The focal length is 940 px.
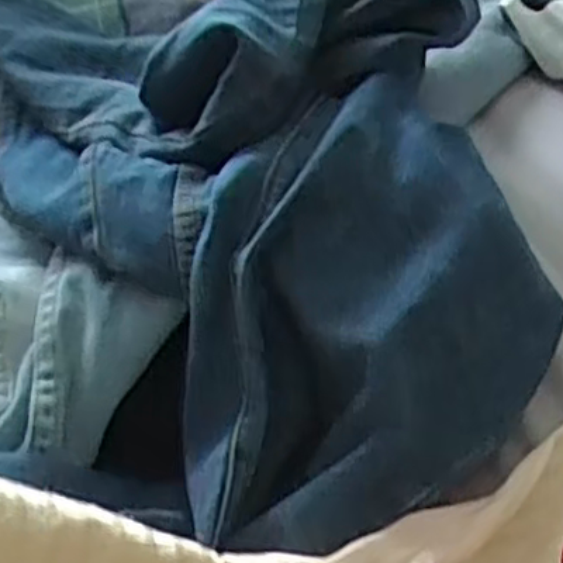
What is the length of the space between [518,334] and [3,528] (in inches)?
9.85

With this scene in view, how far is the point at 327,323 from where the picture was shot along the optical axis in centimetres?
41.4

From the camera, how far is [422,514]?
1.308ft

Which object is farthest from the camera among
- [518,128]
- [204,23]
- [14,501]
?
[518,128]

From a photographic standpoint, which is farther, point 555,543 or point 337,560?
point 555,543

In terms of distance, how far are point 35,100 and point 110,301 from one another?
209mm

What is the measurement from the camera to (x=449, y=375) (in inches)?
16.95

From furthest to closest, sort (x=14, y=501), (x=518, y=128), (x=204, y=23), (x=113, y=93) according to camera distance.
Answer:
1. (x=518, y=128)
2. (x=113, y=93)
3. (x=204, y=23)
4. (x=14, y=501)

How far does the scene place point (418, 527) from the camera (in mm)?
389

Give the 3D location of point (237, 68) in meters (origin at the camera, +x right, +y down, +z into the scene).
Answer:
(-0.021, -0.104, 0.470)

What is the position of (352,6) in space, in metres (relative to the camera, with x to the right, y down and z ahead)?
(0.039, -0.150, 0.523)

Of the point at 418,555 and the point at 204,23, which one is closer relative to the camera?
the point at 418,555

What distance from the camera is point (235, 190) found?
17.34 inches

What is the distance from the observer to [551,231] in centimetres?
56.9

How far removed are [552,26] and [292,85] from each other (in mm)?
295

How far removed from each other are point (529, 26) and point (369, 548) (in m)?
0.463

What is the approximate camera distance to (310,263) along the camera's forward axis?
1.401 feet

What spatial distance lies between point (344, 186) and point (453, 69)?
235 mm

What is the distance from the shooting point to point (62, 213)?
46.8cm

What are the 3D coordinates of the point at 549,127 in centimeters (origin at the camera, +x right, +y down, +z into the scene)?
(18.2, -10.4, 63.7)

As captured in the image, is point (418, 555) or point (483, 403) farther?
point (483, 403)

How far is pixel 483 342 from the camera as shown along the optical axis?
1.445 feet

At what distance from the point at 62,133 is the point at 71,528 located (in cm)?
29.1
